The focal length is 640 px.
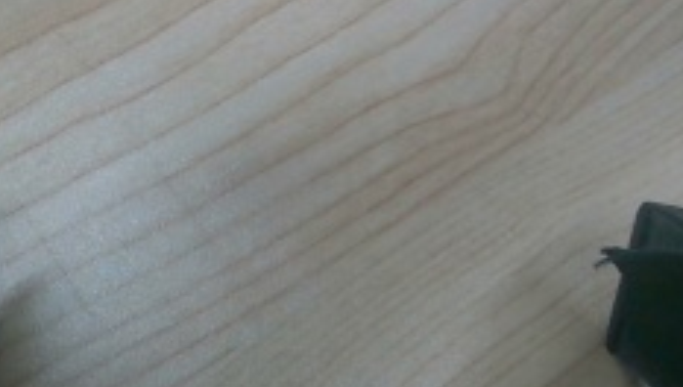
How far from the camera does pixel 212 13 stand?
0.402 feet

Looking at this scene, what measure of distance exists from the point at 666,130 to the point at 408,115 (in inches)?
1.86

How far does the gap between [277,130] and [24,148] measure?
4.4 centimetres

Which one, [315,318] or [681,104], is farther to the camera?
[681,104]

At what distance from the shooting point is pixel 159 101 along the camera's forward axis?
11.3cm

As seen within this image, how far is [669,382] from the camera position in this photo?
0.274 feet

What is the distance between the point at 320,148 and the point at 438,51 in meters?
0.031

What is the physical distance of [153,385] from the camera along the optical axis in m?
0.093

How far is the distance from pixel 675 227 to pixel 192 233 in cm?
6.9

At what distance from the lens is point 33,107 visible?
4.31 inches

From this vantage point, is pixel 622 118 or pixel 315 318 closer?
pixel 315 318

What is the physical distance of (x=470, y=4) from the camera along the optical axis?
0.431ft

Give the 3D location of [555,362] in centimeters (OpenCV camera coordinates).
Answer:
(3.3, 2.7, 10.4)

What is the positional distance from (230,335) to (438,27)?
0.234 ft

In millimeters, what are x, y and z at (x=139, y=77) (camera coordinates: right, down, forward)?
(-37, -21, 115)

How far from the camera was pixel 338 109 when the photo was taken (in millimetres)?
118

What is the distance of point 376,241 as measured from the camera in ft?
0.354

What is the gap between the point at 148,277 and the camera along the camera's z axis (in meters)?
0.100

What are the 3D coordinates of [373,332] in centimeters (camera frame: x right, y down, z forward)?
(0.5, 2.2, 10.1)

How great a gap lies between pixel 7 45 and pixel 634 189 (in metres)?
0.116

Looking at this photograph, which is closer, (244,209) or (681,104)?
(244,209)
